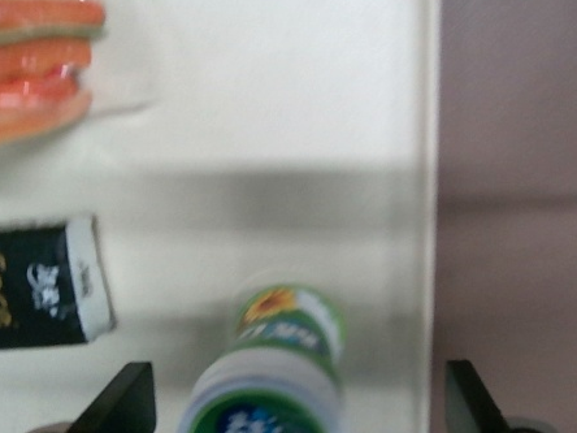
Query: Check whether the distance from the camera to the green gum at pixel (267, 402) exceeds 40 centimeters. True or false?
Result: False.
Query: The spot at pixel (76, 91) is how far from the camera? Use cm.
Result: 21.5
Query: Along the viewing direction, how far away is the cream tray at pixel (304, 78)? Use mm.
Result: 212
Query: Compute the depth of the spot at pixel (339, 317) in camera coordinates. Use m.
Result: 0.232
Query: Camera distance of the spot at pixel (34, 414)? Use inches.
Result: 10.5
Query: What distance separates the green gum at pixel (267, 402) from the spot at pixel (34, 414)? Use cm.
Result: 17.6
